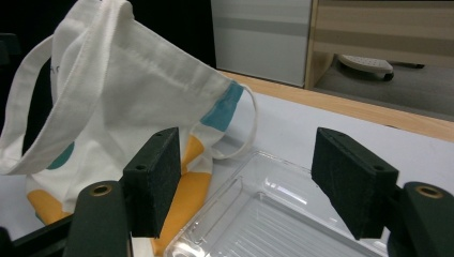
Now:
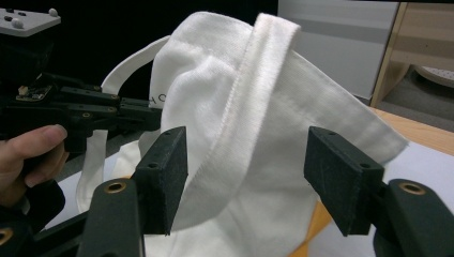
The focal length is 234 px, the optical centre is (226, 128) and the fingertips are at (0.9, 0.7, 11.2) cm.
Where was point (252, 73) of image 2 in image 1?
[99, 33]
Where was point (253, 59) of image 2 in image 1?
[99, 24]
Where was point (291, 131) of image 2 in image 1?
[142, 74]
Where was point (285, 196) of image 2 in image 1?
[162, 128]
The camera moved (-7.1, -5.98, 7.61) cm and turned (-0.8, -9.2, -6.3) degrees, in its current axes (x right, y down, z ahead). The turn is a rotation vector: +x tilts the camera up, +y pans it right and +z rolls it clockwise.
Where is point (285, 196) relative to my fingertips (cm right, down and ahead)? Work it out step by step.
Same point in image 1: (162, 128)
Lens distortion: small
Without the rotation = (162, 128) rotated by (0.8, 9.2, 6.3) degrees = (201, 120)
Shift in x = 201 - 285 = -84 px
Pixels from centre = 201 - 226 = -25 px
Depth = (focal length · move right - pixels from centre · move ahead) / shift = (234 · (-7.1) - (-25) · 7.61) / (-84) = (-1661.4 - (-190.25)) / (-84) = -1471.15 / (-84) = 17.5 cm
Right of the camera = (x - centre x) · depth / focal length = (285 - 226) · 17.5 / 234 = 4.4 cm
Down from the camera = (y - centre y) · depth / focal length = (196 - 128) · 17.5 / 234 = 5.1 cm
Offset = (right, down, depth) - fingertips = (4.4, 5.1, 17.5) - (0.9, 0.7, 11.2) = (3.5, 4.4, 6.3) cm
Between the fingers? no
